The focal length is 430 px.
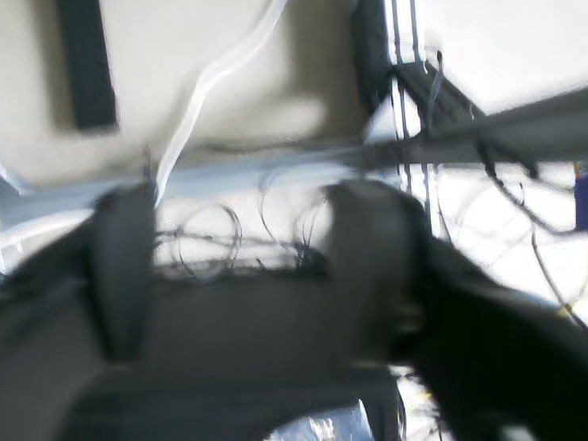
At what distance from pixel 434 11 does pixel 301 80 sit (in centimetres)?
22.1

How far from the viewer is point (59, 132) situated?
0.656 m

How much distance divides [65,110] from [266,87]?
1.033 ft

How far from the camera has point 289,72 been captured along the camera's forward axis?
670 millimetres

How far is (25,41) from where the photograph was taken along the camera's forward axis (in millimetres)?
631

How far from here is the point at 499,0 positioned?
26.49 inches

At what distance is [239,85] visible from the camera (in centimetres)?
67.2

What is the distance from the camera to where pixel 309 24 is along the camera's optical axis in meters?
0.657

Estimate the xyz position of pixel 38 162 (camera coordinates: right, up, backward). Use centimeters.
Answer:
(-41.0, 9.4, -66.4)

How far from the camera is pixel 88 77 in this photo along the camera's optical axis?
0.633 meters

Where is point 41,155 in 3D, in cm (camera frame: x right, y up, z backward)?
(-40.3, 10.3, -66.2)

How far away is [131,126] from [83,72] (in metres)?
0.103

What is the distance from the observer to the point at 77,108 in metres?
0.641

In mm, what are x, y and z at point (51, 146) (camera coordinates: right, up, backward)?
(-385, 118, -660)

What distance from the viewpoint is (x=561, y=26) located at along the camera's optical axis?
2.211 feet
